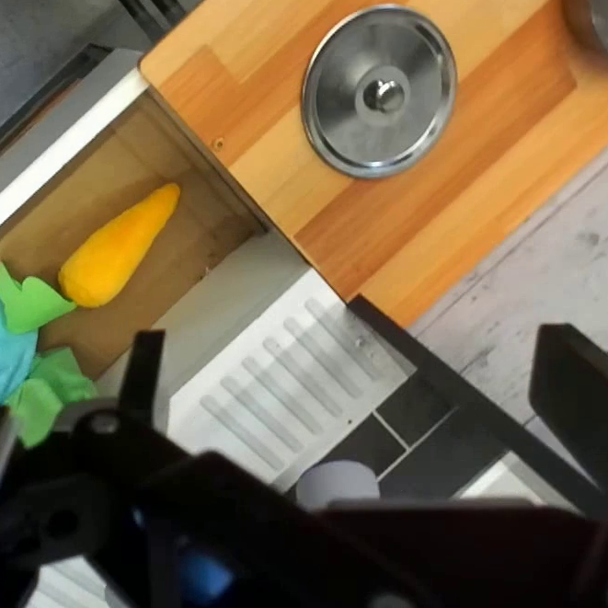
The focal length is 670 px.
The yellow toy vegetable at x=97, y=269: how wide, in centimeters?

3.4

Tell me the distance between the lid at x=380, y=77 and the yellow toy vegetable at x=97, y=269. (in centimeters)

21.4

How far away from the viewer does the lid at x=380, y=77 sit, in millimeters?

398

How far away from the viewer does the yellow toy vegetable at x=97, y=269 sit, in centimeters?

44.5

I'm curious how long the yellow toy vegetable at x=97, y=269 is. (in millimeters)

104

